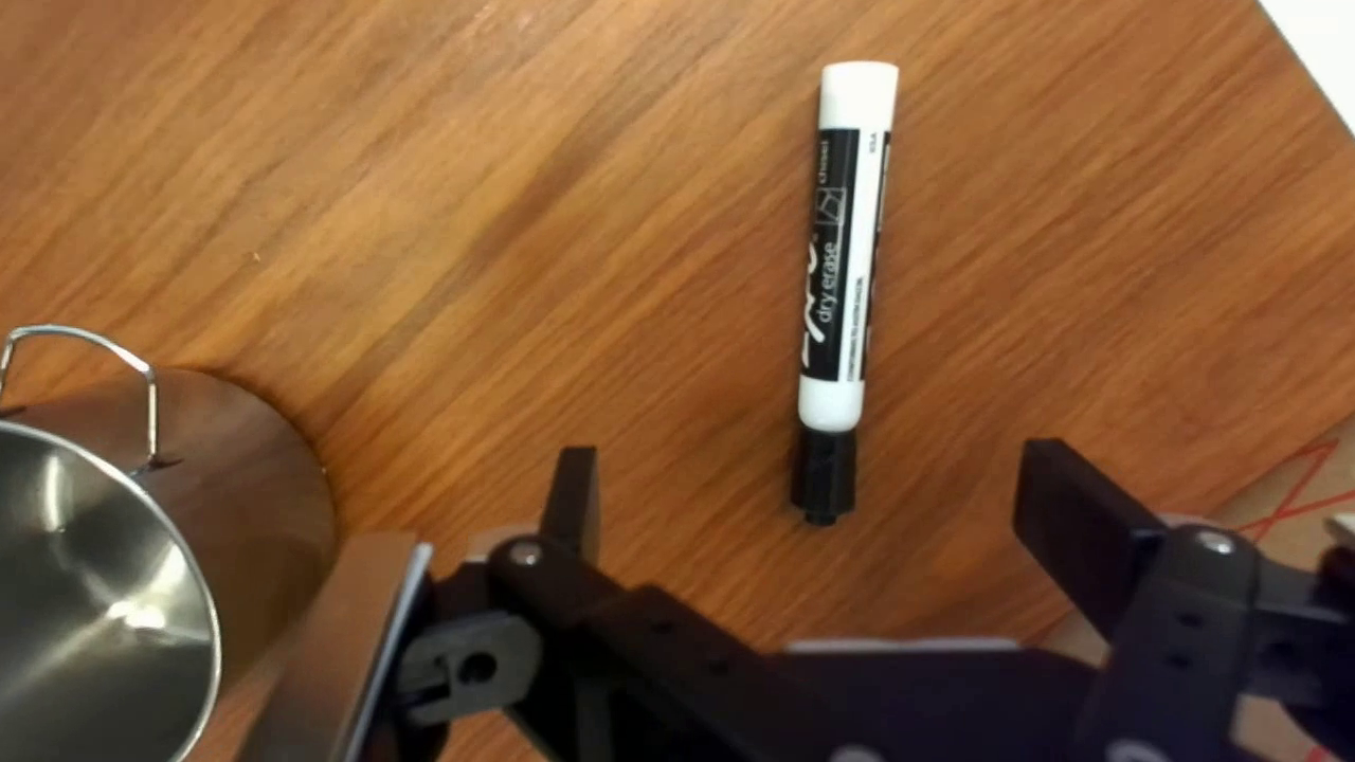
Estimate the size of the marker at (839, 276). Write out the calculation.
Physical size ≈ 12.4 cm
Opposite edges: (815, 524), (861, 61)
Size in pixels = sqrt((861 - 815)^2 + (524 - 61)^2) = 465 px
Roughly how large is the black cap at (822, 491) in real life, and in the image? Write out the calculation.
Physical size ≈ 2.8 cm
Opposite edges: (820, 525), (826, 431)
Size in pixels = sqrt((826 - 820)^2 + (525 - 431)^2) = 94 px
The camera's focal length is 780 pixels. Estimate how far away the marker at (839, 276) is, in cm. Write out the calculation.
Distance from the camera = focal length * physical size / size in pixels = 780 * 12.4 / 465 = 20.8 cm
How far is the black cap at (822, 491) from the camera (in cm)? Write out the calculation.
Distance from the camera = focal length * physical size / size in pixels = 780 * 2.8 / 94 = 23.2 cm
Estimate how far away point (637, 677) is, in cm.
8.4
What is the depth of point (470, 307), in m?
0.222
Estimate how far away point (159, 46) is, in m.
0.209
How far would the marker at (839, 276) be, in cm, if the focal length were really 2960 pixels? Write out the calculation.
Distance from the camera = focal length * physical size / size in pixels = 2960 * 12.4 / 465 = 78.9 cm
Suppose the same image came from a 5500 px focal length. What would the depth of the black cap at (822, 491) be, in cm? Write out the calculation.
Distance from the camera = focal length * physical size / size in pixels = 5500 * 2.8 / 94 = 163.8 cm
